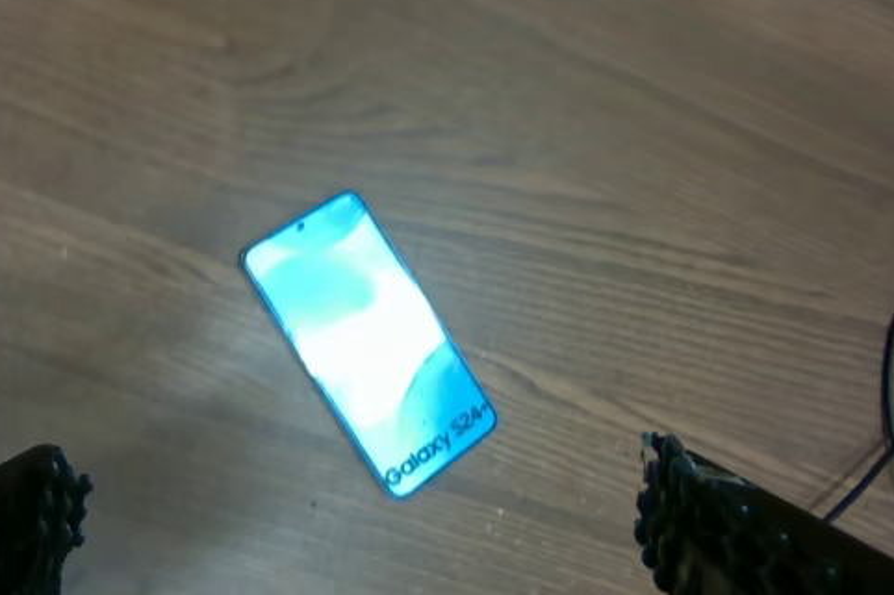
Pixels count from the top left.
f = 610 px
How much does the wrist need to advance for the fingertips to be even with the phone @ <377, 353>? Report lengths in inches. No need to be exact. 8
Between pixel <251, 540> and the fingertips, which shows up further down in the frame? pixel <251, 540>
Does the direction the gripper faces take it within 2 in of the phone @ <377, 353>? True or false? false
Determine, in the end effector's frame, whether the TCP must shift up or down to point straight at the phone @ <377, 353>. down
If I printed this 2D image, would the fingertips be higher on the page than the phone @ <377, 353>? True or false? false
